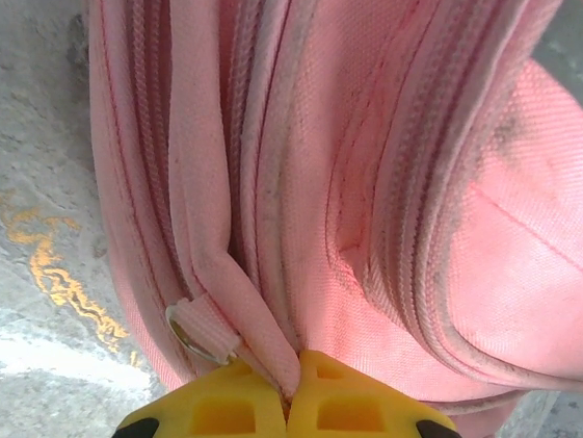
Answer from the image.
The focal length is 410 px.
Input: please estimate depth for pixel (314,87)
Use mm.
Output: 78 millimeters
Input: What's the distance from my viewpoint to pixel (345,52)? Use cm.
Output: 7.8 centimeters
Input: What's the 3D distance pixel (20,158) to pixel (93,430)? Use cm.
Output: 11.2 centimeters
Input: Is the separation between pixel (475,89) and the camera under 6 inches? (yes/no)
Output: Yes
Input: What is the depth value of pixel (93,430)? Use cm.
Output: 16.0 centimeters
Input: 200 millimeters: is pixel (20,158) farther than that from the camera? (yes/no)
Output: No
